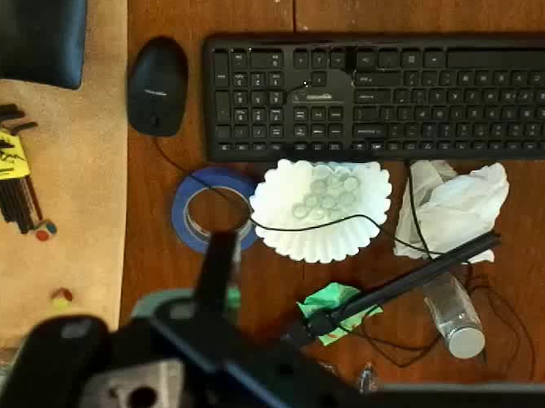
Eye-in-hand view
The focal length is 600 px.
camera range to the surface at (x=269, y=201):
66.0 cm
measured depth of the surface at (x=72, y=373):
9.7 cm
camera range to the surface at (x=170, y=168):
69.1 cm
the surface at (x=538, y=10) vs the surface at (x=261, y=353) closest:
The surface at (x=261, y=353)
dist the surface at (x=72, y=373) to the surface at (x=170, y=168):
60.3 cm
the surface at (x=21, y=53) depth estimate:
59.1 cm
